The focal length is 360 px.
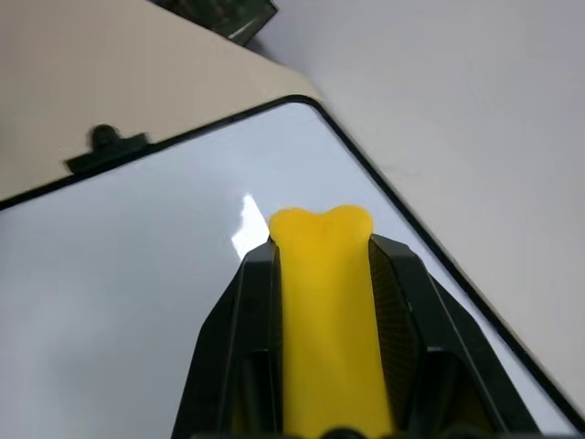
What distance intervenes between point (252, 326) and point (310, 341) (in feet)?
0.078

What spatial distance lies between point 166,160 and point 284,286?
88 millimetres

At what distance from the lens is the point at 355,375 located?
0.078 m

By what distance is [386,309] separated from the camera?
7.6cm

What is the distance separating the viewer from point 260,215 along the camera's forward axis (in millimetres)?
146

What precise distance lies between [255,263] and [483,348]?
0.156 ft

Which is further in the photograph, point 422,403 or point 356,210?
point 356,210

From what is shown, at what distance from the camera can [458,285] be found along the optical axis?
12.8cm

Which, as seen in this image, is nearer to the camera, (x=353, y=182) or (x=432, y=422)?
(x=432, y=422)

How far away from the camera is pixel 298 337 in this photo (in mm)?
83

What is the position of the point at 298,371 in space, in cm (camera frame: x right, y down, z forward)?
(0.2, 3.3, 7.9)

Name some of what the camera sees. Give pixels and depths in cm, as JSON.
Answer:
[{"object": "eraser", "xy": [328, 311], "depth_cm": 8.7}]

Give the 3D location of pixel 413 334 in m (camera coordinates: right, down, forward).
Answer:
(0.022, 0.020, 0.063)

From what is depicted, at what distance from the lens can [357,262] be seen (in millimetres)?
95

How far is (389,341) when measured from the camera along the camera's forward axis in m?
0.073

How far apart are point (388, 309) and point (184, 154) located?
0.113 m

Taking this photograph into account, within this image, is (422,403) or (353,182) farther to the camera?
(353,182)

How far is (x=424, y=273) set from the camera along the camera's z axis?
7.5 centimetres
